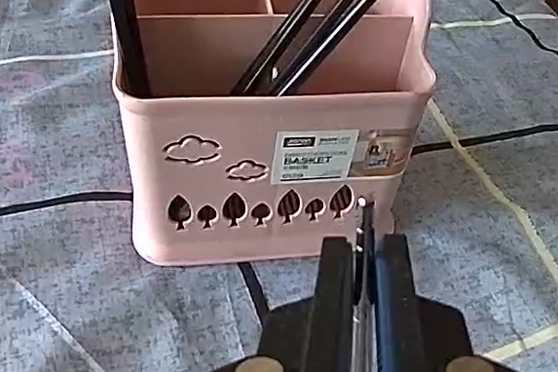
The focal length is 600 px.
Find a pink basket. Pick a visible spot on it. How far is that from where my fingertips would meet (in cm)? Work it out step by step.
Where the fingertips would meet: pixel (357, 255), depth ≈ 13.1 cm
Pink basket: pixel (235, 178), depth ≈ 27.5 cm
Ahead = object depth − fingertip depth = 27.5 − 13.1 = 14.4 cm
Right of the fingertips ≈ -5.7 cm
Down from the fingertips ≈ 0.2 cm
Total distance = √(ahead² + right² + down²) = √(14.4² + (-5.7)² + 0.2²) = 15.5 cm
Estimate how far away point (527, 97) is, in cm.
46.9
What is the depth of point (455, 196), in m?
0.370
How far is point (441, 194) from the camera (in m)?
0.370
